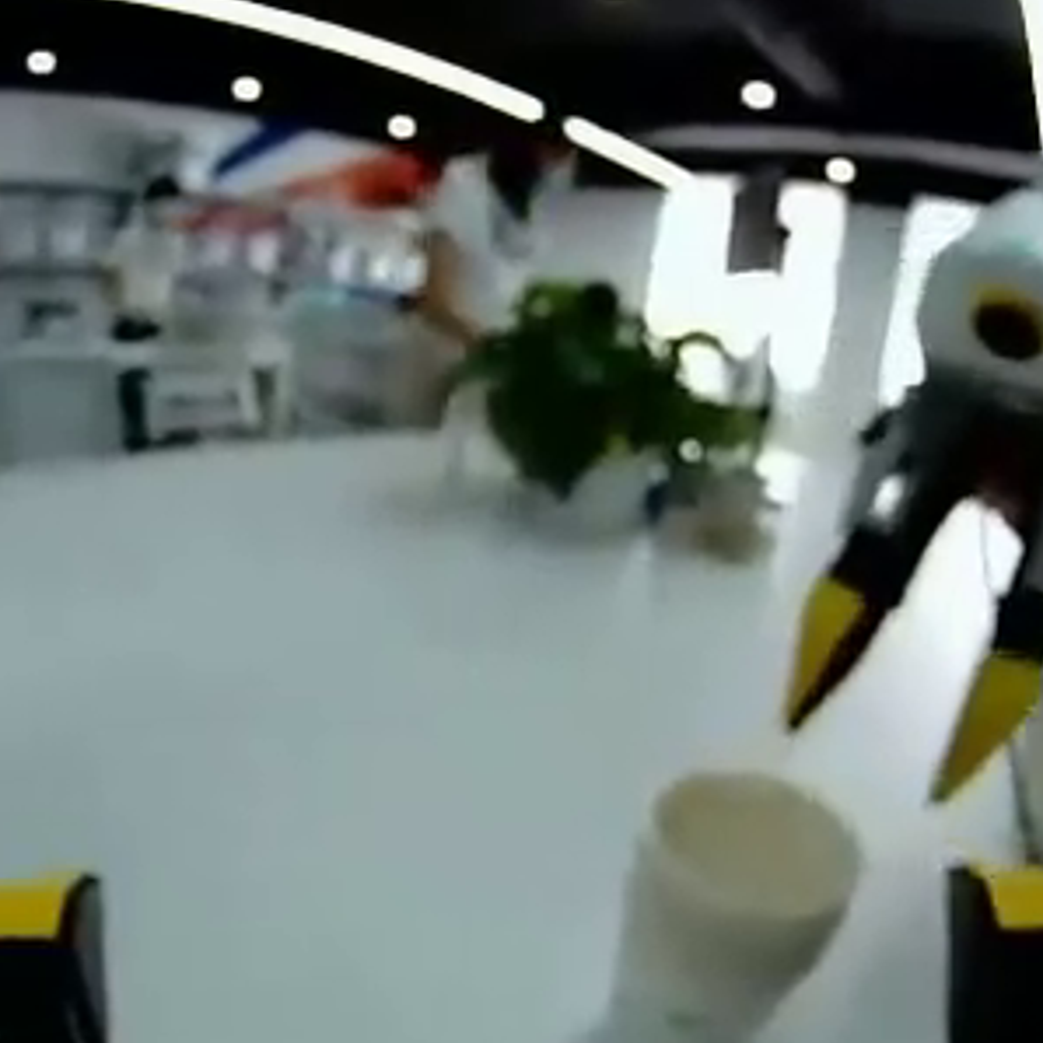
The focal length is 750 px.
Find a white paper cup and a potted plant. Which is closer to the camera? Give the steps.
White paper cup: pixel (747, 866), depth ≈ 22.3 cm
Potted plant: pixel (596, 418), depth ≈ 83.8 cm
Compare the depths: 22.3 < 83.8
Answer: white paper cup
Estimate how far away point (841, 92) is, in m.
3.57
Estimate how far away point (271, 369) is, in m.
2.91
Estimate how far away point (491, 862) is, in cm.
34.5
